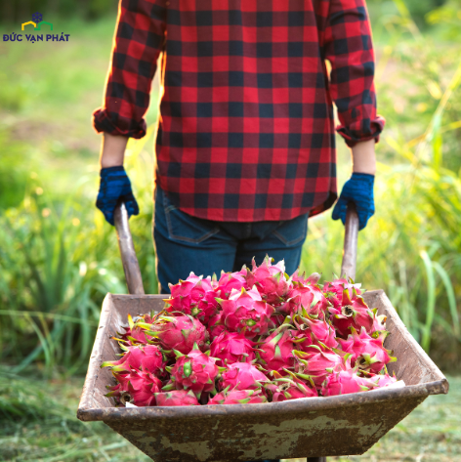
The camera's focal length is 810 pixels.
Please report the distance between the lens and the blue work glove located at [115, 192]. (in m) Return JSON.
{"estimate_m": 2.00}
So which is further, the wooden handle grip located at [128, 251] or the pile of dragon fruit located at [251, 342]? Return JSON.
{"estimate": "wooden handle grip"}
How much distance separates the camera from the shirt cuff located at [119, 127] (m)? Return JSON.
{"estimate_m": 1.96}
